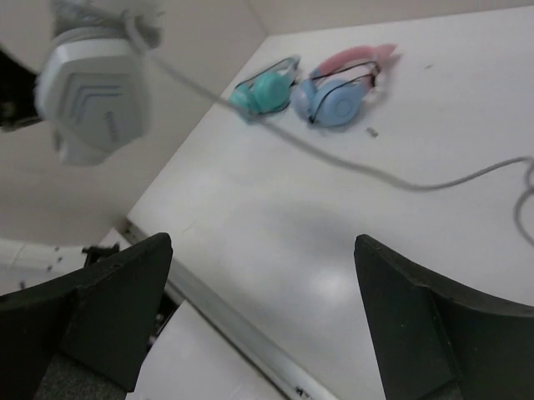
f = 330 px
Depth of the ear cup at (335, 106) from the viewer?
585 mm

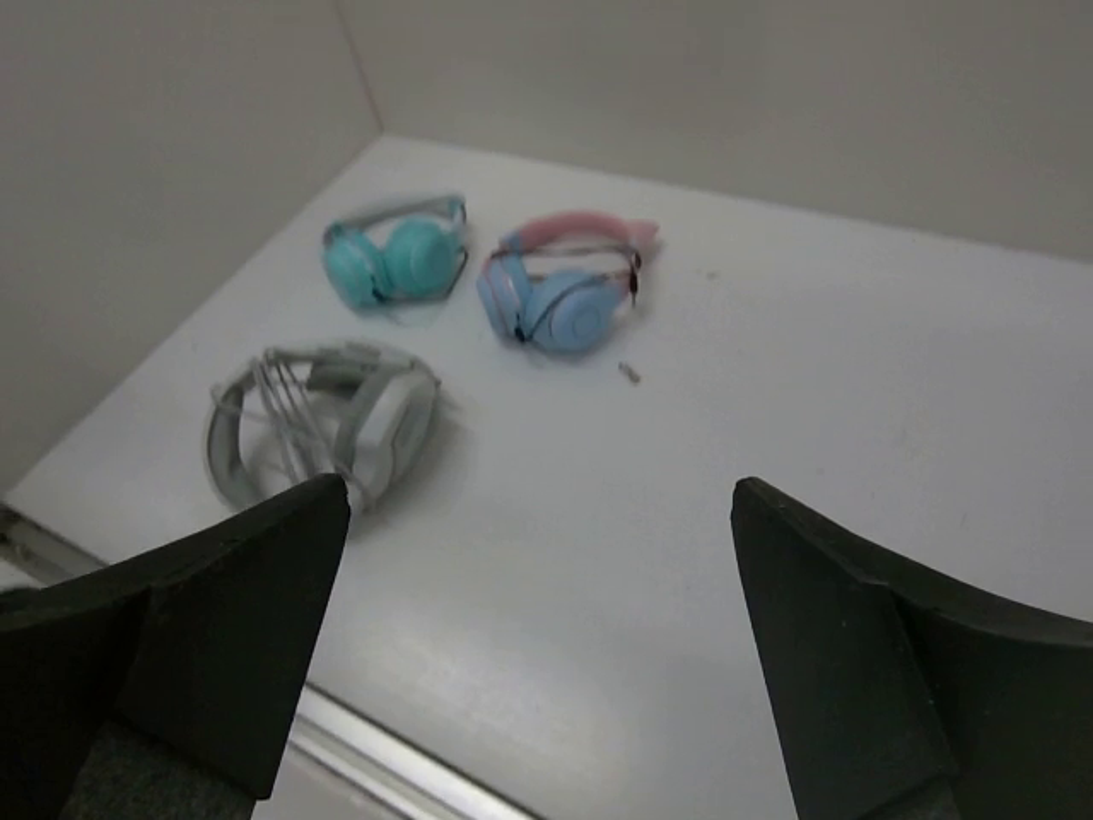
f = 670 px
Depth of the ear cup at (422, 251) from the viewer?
741 mm

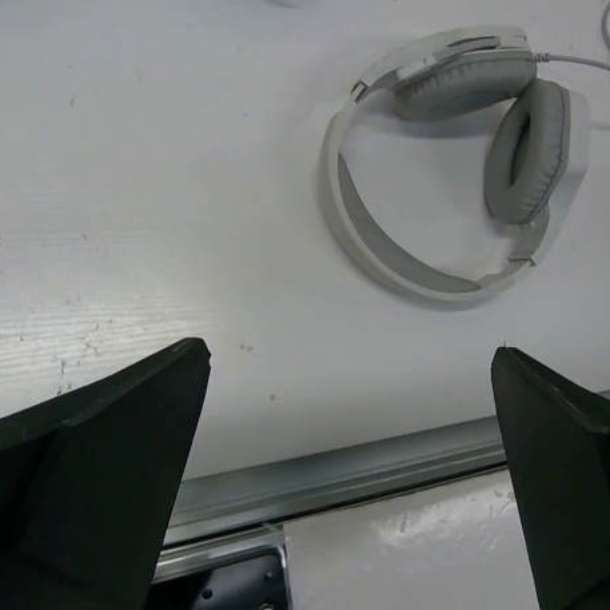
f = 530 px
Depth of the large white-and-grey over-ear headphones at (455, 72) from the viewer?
370 mm

